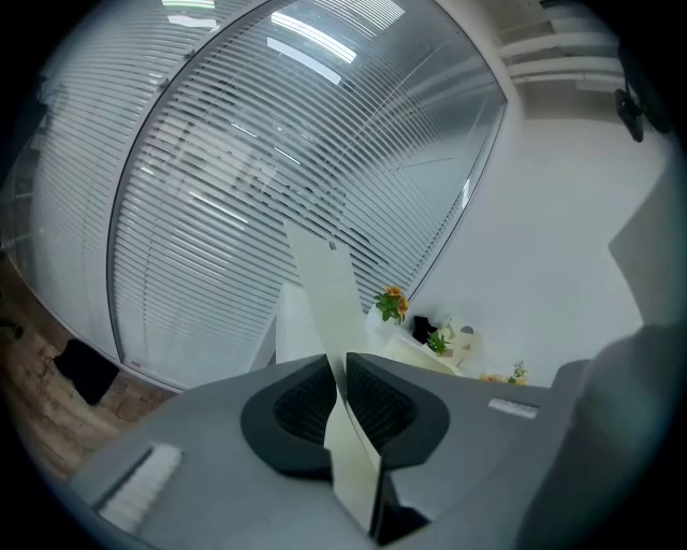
If you measured from the camera, would point (413, 131) or point (430, 200) be closer? Reply in plain English.
That would be point (413, 131).
At what distance from the camera does point (258, 228) appear? Reply in plain English.
Its depth is about 38.1 centimeters.
How far apart are point (258, 228) and point (426, 201) in real space, point to point? Reply in plain English.
It comes to 58.2 centimeters.
How far away from the viewer does point (265, 326) sit? Reply in plain English.
It's about 47.0 centimeters away.
Kindly provide the distance between point (430, 200) and point (265, 326). Reply in plain English.
74.2 centimeters or so.
